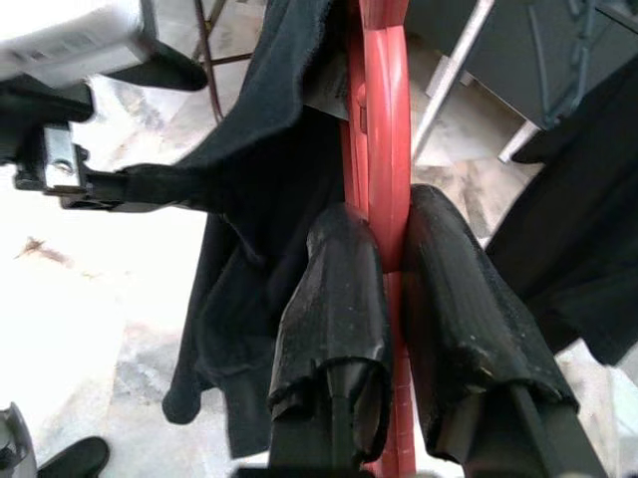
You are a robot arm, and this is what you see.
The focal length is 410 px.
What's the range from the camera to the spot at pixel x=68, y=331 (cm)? 78.5
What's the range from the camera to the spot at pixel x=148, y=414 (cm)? 72.9
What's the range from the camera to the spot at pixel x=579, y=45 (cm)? 100.6
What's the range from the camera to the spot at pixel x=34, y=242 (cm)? 88.1
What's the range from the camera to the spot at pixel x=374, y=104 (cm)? 7.4
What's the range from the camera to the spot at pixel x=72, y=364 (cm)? 75.0
